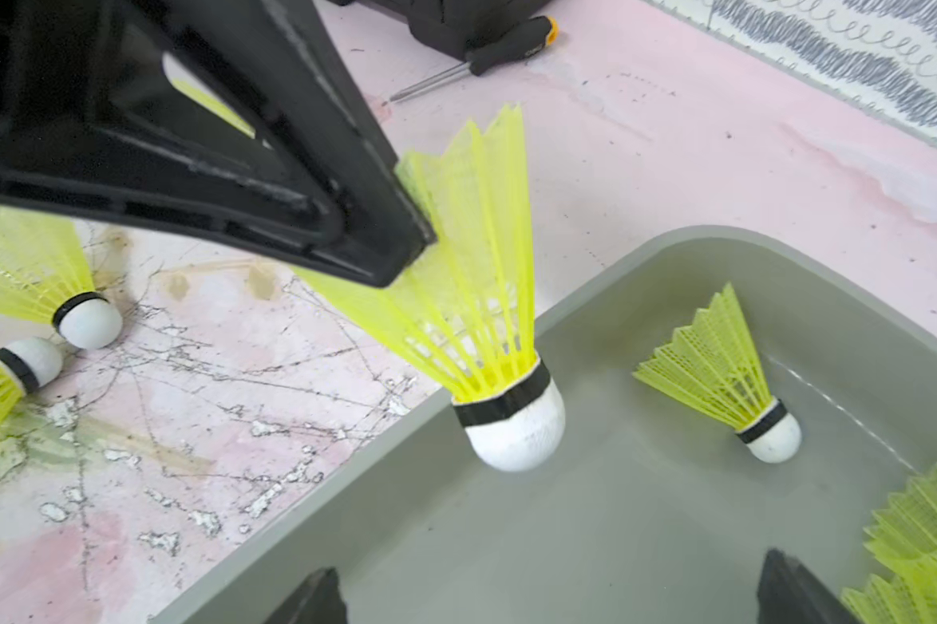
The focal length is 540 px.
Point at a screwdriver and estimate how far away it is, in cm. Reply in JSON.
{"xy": [494, 51], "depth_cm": 45.4}
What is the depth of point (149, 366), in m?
0.299
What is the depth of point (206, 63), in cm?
7.6
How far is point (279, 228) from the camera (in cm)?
9.7
